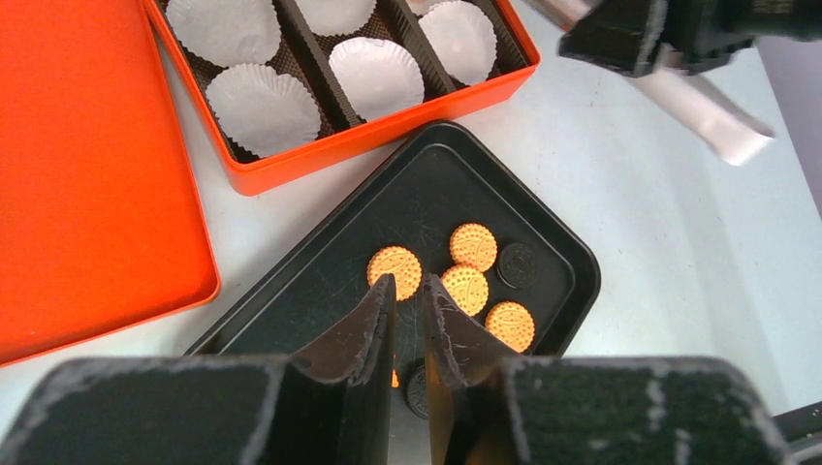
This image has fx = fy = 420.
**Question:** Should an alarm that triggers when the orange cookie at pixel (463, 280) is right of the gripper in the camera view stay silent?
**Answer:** no

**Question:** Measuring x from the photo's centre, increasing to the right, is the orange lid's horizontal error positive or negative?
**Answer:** negative

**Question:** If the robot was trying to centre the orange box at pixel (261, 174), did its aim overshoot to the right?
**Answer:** yes

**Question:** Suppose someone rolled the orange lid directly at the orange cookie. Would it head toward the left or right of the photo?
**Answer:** right

